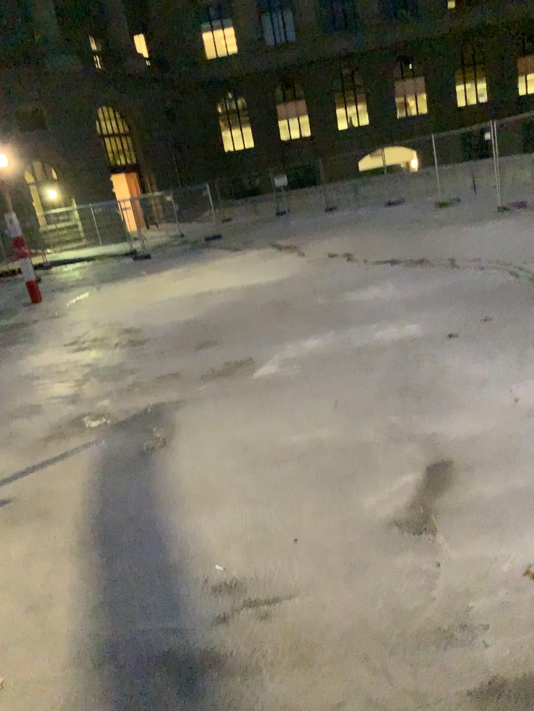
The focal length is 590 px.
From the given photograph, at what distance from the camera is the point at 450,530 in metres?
2.67

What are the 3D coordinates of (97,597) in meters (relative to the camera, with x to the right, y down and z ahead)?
(-0.76, 1.13, 2.68)

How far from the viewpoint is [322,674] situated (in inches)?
82.8

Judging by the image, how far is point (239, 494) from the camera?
10.9ft

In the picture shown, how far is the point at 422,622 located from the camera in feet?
7.29

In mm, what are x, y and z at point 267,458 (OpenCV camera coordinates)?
(8, 693, 3709)

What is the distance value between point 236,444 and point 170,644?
5.63 ft

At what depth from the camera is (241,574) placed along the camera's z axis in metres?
2.65

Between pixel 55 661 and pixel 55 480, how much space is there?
164cm

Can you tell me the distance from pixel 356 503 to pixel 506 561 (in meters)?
0.82

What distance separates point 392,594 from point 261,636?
0.54m

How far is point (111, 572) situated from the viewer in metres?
2.83

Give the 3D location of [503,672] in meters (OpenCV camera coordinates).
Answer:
(0.79, 1.08, 1.97)

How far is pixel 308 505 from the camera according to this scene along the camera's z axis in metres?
3.10

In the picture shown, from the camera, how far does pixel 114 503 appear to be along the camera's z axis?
11.3 ft

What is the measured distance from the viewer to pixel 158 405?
4.97 m
